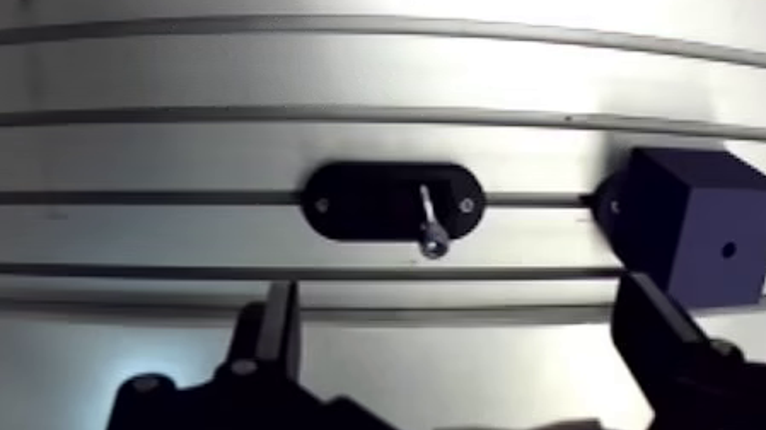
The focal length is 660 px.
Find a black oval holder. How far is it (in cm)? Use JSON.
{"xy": [357, 200], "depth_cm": 36.1}
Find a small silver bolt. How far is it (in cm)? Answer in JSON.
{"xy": [432, 220], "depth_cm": 34.4}
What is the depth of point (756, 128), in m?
0.37
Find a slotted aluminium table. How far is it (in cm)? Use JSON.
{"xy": [307, 65], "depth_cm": 34.7}
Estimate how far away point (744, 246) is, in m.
0.32
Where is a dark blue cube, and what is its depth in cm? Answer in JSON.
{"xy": [708, 226], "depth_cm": 31.6}
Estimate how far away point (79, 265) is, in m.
0.39
